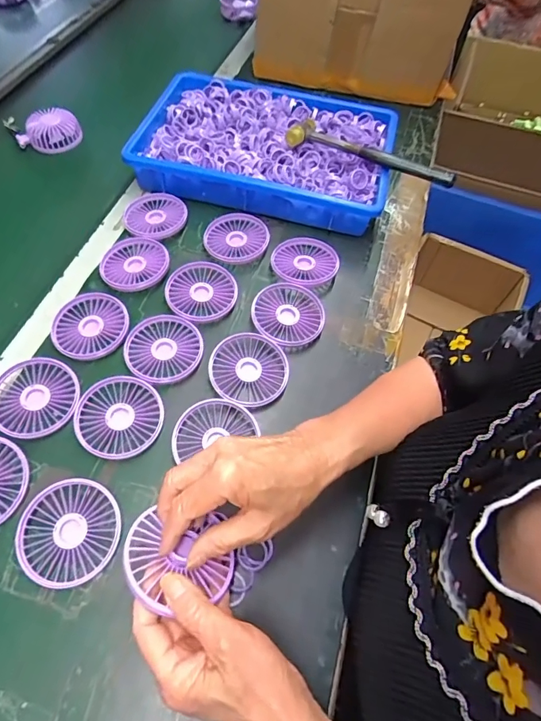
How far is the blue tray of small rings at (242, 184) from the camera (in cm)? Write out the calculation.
Edge pixels: (131, 136), (388, 186)
True size ≈ 40.7 cm
Size in pixels = √((388 - 131)² + (186 - 136)²) = 262 px
Focal length ≈ 430 px
Distance from the camera = focal length × true size / size in pixels = 430 × 40.7 / 262 = 66.8 cm
